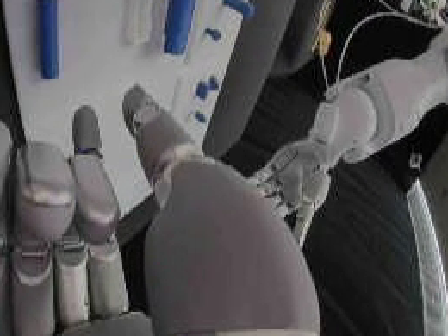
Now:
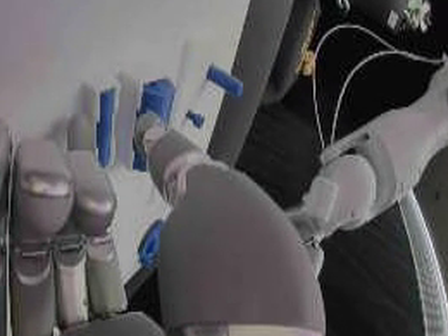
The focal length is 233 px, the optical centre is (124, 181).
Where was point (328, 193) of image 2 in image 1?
[331, 118]
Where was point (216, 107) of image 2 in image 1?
[230, 40]
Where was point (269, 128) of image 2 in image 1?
[282, 105]
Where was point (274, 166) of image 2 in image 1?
[285, 141]
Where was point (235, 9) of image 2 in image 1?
out of view
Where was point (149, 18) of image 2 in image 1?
out of view
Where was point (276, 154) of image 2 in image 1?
[287, 130]
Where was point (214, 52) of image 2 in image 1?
out of view
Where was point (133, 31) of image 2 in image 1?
out of view
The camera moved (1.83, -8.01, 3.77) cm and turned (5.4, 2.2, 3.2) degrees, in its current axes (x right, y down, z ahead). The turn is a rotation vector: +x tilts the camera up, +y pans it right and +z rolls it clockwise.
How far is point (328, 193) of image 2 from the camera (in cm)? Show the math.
Same point in image 1: (331, 118)
Lens distortion: too large to triangulate
Depth by eye ~ 26.5 cm
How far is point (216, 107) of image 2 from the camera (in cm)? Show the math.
Same point in image 1: (230, 40)
Lens distortion: too large to triangulate
Depth by eye ~ 34.0 cm
